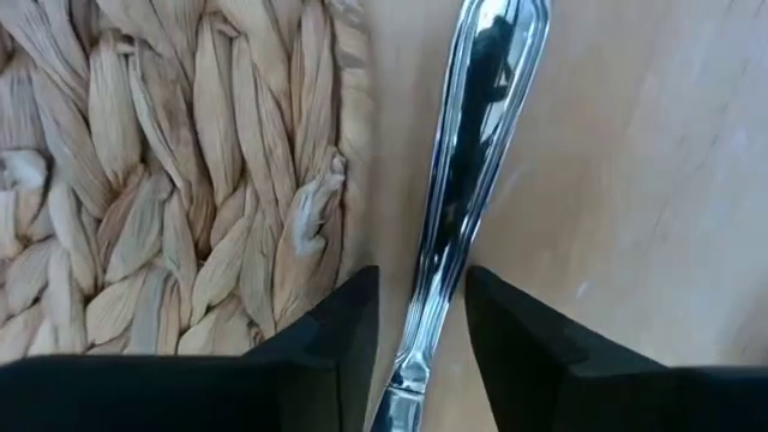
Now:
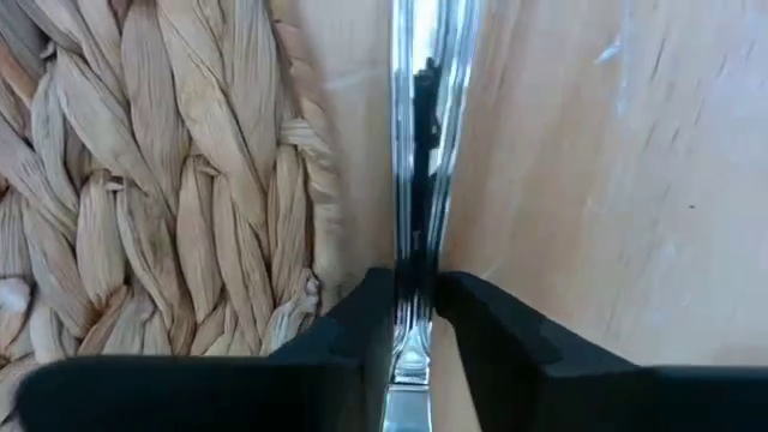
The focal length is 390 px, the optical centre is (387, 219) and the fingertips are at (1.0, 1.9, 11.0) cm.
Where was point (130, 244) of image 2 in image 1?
[145, 115]
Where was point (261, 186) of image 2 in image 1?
[284, 46]
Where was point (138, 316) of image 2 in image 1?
[156, 195]
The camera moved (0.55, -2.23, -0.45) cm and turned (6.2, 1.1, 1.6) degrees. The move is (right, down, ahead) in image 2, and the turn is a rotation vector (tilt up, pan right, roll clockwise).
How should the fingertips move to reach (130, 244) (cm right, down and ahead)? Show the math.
Same point in image 1: (145, 115)
Lens distortion: small
Corrected for the turn = (145, 115) rotated by (-6.2, -1.1, -1.6) degrees = (138, 165)
Disparity in y = 165 - 244 = -79 px
Pixels from centre = 165 - 219 = -54 px
Depth = (focal length * move down - pixels from centre * move ahead) / disparity = (390 * (-2.23) - (-54) * (-0.45)) / (-79) = (-869.7 - 24.3) / (-79) = -894 / (-79) = 11.3 cm
Right of the camera = (x - centre x) * depth / focal length = (130 - 387) * 11.3 / 390 = -7.4 cm
Down from the camera = (y - centre y) * depth / focal length = (244 - 219) * 11.3 / 390 = 0.7 cm
Offset = (right, down, depth) - fingertips = (-7.4, 0.7, 11.3) - (1.0, 1.9, 11.0) = (-8.4, -1.2, 0.3) cm
Between the fingers? no
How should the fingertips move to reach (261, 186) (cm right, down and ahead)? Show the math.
Same point in image 1: (284, 46)
Lens distortion: small
Corrected for the turn = (284, 46) rotated by (-6.2, -1.1, -1.6) degrees = (276, 97)
Disparity in y = 97 - 186 = -89 px
Pixels from centre = 97 - 219 = -122 px
Depth = (focal length * move down - pixels from centre * move ahead) / disparity = (390 * (-2.23) - (-122) * (-0.45)) / (-89) = (-869.7 - 54.9) / (-89) = -924.6 / (-89) = 10.4 cm
Right of the camera = (x - centre x) * depth / focal length = (261 - 387) * 10.4 / 390 = -3.4 cm
Down from the camera = (y - centre y) * depth / focal length = (186 - 219) * 10.4 / 390 = -0.9 cm
Offset = (right, down, depth) - fingertips = (-3.4, -0.9, 10.4) - (1.0, 1.9, 11.0) = (-4.4, -2.8, -0.6) cm
Between the fingers? no
